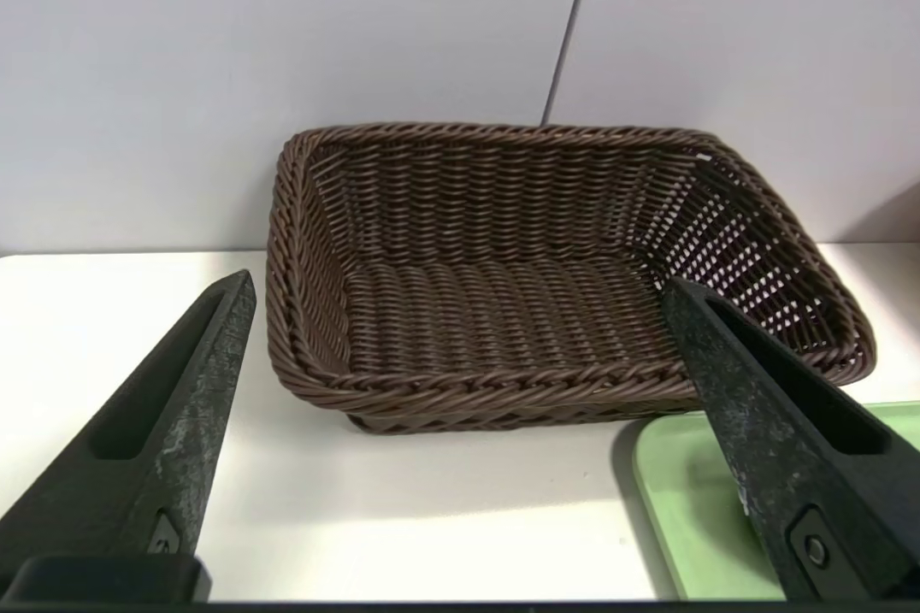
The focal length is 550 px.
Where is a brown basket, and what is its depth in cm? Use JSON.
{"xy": [518, 383], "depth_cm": 23.9}
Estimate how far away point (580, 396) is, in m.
0.237
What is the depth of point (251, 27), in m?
0.301
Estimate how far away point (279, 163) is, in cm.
31.7
